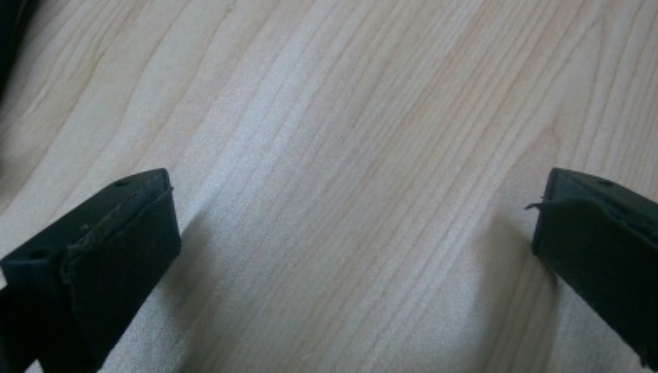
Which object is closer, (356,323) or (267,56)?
(356,323)

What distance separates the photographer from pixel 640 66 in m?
0.119

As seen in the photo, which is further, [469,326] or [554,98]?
[554,98]

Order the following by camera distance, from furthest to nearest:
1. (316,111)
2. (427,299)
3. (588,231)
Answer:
(316,111), (427,299), (588,231)

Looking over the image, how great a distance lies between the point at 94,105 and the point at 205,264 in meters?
0.064

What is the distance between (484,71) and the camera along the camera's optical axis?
0.118 m

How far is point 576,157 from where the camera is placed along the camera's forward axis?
0.106 m

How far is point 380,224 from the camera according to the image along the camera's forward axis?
0.321 ft

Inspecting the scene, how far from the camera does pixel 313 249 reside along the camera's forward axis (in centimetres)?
9.5

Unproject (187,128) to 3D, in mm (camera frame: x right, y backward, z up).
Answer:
(-42, -109, 17)

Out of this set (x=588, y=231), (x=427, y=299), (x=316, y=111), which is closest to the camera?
(x=588, y=231)

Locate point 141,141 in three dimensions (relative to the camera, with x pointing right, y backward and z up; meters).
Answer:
(-0.055, -0.107, 0.013)

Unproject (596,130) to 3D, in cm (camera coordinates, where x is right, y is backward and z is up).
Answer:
(8.1, -11.0, 1.7)

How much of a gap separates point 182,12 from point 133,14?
1.7cm

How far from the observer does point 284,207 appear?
0.099 meters

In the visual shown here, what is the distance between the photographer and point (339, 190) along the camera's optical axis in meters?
0.101

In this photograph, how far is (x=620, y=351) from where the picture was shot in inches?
3.38

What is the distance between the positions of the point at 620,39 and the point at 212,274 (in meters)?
0.152

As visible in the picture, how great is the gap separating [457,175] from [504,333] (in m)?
0.042

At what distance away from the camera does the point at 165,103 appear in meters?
0.113

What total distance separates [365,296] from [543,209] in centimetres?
4.6

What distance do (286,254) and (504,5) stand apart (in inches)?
4.57

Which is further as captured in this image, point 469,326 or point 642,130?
point 642,130
